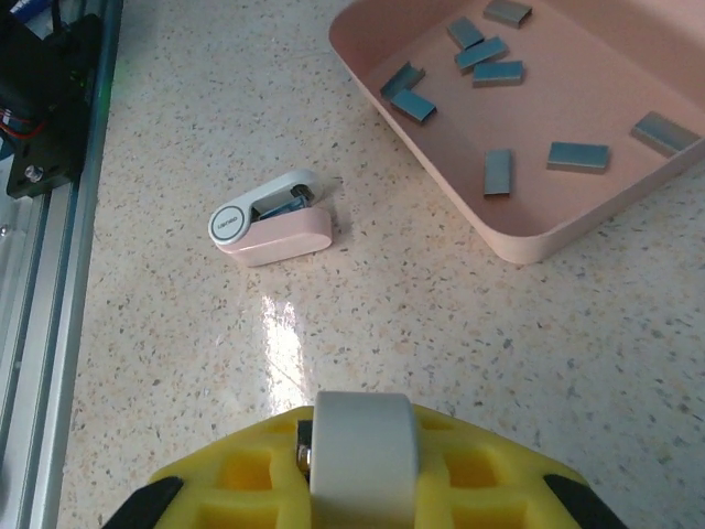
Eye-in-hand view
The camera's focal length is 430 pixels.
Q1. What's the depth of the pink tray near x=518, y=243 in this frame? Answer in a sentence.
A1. That's 6.5 inches.

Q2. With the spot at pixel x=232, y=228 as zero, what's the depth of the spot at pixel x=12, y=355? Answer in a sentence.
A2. The spot at pixel x=12, y=355 sits 2.4 inches further back.

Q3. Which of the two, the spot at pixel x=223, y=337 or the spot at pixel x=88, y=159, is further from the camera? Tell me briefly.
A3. the spot at pixel x=88, y=159

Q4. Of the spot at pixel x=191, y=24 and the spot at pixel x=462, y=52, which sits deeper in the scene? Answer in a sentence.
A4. The spot at pixel x=191, y=24 is further.

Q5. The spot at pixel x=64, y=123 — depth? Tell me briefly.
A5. Somewhere near 14.1 inches.

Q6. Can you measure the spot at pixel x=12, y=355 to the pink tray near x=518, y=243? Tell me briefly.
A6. About 13.1 inches.

